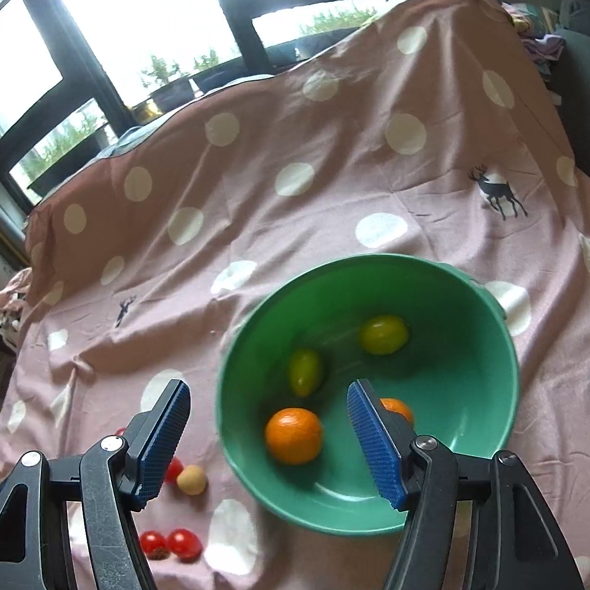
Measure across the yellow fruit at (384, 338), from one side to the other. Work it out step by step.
Real span ~ 3.4 cm
Edges: (376, 316), (390, 353)
Span in the image = sqrt((390 - 376)**2 + (353 - 316)**2) = 40 px
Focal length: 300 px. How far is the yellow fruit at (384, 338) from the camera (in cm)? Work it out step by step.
Depth = focal length * real span / span in the image = 300 * 3.4 / 40 = 25.5 cm
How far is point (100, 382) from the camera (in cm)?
37.4
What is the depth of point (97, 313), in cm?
48.2
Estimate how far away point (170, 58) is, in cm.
85.7
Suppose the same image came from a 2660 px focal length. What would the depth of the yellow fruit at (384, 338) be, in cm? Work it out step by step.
Depth = focal length * real span / span in the image = 2660 * 3.4 / 40 = 226.1 cm
